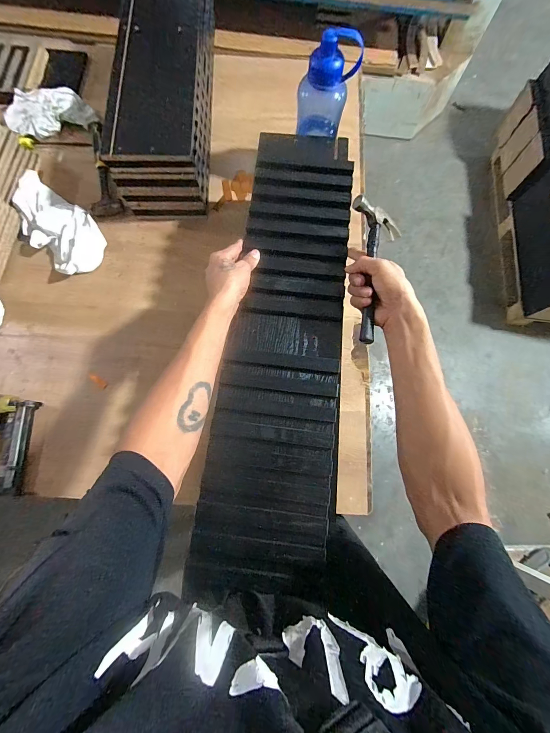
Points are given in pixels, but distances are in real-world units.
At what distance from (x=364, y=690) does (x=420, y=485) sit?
0.198 m

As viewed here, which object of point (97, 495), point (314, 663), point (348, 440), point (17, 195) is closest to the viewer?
point (314, 663)

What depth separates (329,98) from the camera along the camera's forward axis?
61.2 cm

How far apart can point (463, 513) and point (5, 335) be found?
0.898m

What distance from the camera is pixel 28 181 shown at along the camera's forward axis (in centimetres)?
75.2

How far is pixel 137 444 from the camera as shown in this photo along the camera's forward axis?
1.030 feet

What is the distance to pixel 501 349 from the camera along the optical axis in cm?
169.4

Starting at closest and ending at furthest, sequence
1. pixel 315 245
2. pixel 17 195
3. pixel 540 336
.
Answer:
pixel 315 245, pixel 17 195, pixel 540 336

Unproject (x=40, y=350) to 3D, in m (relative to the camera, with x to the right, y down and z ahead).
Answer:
(-0.518, -0.035, 0.666)

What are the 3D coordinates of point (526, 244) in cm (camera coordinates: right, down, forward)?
(137.1, -66.2, 164.0)

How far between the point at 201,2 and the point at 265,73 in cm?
20.2

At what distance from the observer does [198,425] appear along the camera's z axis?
1.195ft

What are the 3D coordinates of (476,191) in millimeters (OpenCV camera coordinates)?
(1368, -1193, 2049)

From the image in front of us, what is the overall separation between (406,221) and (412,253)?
0.741 ft

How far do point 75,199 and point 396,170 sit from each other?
1870 mm

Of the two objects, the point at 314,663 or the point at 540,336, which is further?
the point at 540,336

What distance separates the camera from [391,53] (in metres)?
1.600

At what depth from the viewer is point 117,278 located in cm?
70.6

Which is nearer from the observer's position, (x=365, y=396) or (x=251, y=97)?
(x=365, y=396)

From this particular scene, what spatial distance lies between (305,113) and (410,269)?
127.2 cm

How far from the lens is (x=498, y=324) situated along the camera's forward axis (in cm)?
176.0

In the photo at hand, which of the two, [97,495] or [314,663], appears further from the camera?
[97,495]

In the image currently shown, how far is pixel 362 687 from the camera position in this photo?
212 mm
